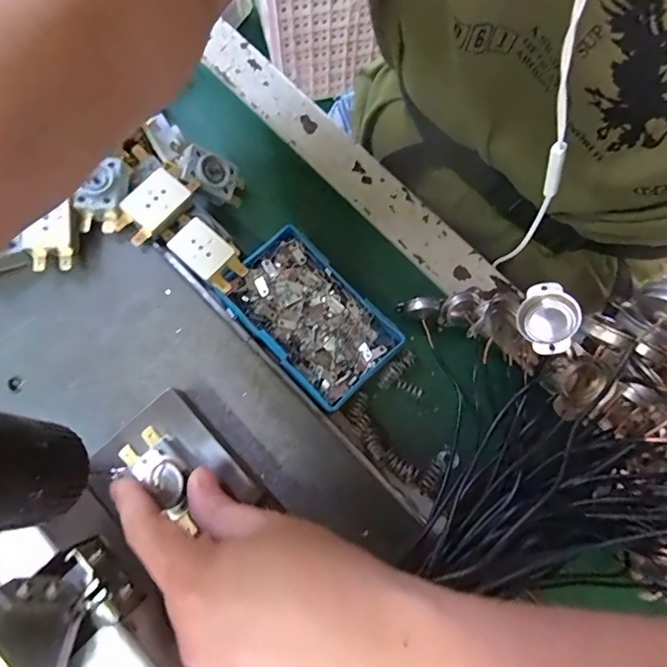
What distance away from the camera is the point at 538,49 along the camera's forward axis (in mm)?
237

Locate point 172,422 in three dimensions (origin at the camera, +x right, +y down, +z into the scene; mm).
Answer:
(-90, 50, 264)

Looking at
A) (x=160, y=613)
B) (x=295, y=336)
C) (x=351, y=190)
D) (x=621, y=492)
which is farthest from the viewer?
(x=351, y=190)

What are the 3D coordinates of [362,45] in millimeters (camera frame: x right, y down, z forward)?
(63, -634, 1033)

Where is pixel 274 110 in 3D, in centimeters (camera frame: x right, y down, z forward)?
(-4.6, -17.3, 36.5)

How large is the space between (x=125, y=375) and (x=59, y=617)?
13.6 cm

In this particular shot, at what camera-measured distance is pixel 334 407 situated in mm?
295

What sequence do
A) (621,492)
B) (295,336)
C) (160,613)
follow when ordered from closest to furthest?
(160,613)
(621,492)
(295,336)

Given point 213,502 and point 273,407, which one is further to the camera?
point 273,407

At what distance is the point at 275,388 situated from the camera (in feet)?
0.958

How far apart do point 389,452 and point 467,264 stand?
14.7 centimetres

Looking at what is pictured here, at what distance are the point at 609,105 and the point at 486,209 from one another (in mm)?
138

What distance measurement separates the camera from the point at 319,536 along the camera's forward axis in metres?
0.191

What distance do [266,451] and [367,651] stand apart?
13.8cm

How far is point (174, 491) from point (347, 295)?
6.43 inches

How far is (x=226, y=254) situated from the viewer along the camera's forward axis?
302 mm

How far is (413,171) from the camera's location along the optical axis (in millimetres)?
367

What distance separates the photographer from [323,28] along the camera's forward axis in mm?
973

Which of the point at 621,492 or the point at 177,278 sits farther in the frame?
the point at 177,278

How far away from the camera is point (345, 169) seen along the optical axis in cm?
35.9

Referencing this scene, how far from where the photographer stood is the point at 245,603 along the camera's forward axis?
175 mm

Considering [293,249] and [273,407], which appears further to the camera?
[293,249]

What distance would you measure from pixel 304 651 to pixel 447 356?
0.680ft
